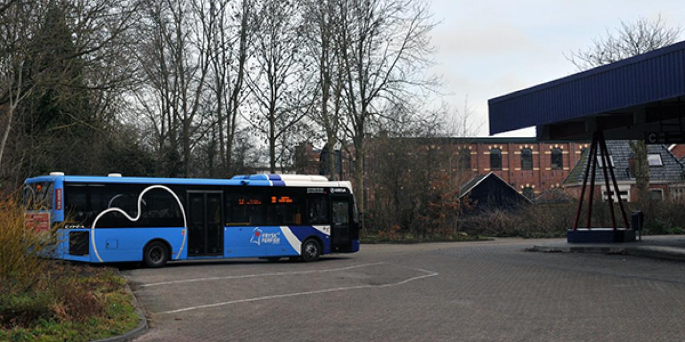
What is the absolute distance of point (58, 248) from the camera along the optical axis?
51.2ft

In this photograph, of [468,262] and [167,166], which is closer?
[468,262]

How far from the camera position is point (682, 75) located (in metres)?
19.2

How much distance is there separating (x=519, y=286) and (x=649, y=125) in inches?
574

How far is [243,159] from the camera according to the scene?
48.3 m

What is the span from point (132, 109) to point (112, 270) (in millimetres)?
11100

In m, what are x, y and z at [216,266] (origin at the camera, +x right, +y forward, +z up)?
(-3.83, 22.80, -2.91)

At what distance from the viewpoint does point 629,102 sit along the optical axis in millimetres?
21250

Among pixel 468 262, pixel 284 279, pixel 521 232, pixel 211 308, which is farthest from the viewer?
pixel 521 232

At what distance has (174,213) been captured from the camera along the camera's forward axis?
22.6 m

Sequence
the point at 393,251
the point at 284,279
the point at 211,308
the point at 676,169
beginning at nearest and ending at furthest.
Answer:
1. the point at 211,308
2. the point at 284,279
3. the point at 393,251
4. the point at 676,169

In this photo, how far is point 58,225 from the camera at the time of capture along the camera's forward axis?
45.5 ft

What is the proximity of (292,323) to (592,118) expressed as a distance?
1797 centimetres

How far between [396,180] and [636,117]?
15724 millimetres

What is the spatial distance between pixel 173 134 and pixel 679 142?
27.8 meters

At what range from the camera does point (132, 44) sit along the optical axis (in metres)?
20.1

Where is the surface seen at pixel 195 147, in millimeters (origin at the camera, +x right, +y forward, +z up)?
(-9058, 46000, 1441)

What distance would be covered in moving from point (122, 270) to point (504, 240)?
2329cm

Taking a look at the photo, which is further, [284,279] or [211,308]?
[284,279]

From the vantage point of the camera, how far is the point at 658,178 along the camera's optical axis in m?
60.6

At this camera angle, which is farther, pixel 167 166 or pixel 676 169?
pixel 676 169

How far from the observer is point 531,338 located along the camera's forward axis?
9859 mm

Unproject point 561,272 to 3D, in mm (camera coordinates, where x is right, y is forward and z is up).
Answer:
(5565, 19031, -2578)
